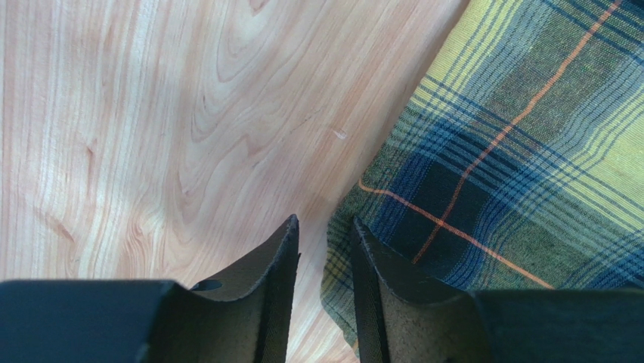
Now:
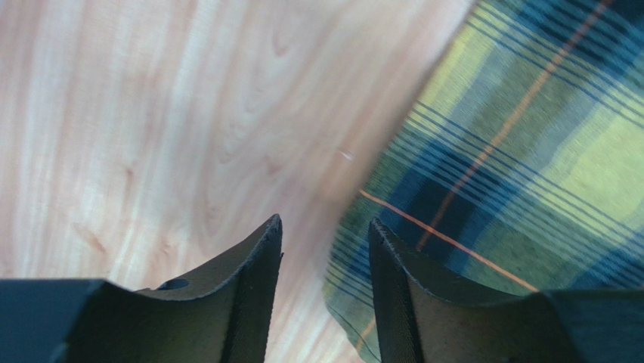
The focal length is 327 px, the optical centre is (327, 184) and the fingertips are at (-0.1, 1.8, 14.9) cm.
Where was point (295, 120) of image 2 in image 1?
[277, 92]
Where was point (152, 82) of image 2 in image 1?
[105, 44]
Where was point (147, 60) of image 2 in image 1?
[95, 15]
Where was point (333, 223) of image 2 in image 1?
[326, 212]
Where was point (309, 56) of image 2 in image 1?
[293, 11]
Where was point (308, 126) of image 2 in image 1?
[293, 99]
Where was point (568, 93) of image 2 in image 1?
[614, 61]
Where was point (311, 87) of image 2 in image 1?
[296, 51]
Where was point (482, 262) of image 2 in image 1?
[494, 257]
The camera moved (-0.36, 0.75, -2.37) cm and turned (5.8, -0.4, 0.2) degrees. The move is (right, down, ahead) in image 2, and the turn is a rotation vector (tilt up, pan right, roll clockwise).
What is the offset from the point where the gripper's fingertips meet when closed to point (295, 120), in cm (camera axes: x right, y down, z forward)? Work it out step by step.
Same point in image 1: (277, 92)
Lens distortion: small
Corrected for the turn = (277, 92) rotated by (-5.8, 0.4, -0.2) degrees = (280, 127)
Shift in x = 280 − 295 = -15 px
Pixels from centre = 280 − 327 = -47 px
Depth = (focal length × move right − pixels from centre × move ahead) ÷ shift = (327 × (-0.36) − (-47) × (-2.37)) ÷ (-15) = (-117.72 − 111.39) ÷ (-15) = -229.11 ÷ (-15) = 15.3 cm
Right of the camera = (x − centre x) × depth ÷ focal length = (295 − 327) × 15.3 ÷ 327 = -1.5 cm
Down from the camera = (y − centre y) × depth ÷ focal length = (120 − 184) × 15.3 ÷ 327 = -3.0 cm
From the fingertips = (right, down, depth) − fingertips = (-1.5, -3.0, 15.3) − (-0.1, 1.8, 14.9) = (-1.4, -4.8, 0.4) cm
Between the fingers? no
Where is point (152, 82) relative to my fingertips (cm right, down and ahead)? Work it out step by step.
Same point in image 1: (105, 44)
Lens distortion: small
Corrected for the turn = (105, 44) rotated by (-5.8, 0.4, -0.2) degrees = (116, 83)
Shift in x = 116 − 152 = -36 px
Pixels from centre = 116 − 327 = -211 px
Depth = (focal length × move right − pixels from centre × move ahead) ÷ shift = (327 × (-0.36) − (-211) × (-2.37)) ÷ (-36) = (-117.72 − 500.07) ÷ (-36) = -617.79 ÷ (-36) = 17.2 cm
Right of the camera = (x − centre x) × depth ÷ focal length = (152 − 327) × 17.2 ÷ 327 = -9.2 cm
Down from the camera = (y − centre y) × depth ÷ focal length = (82 − 184) × 17.2 ÷ 327 = -5.4 cm
From the fingertips = (right, down, depth) − fingertips = (-9.2, -5.4, 17.2) − (-0.1, 1.8, 14.9) = (-9.1, -7.2, 2.3) cm
Between the fingers? no
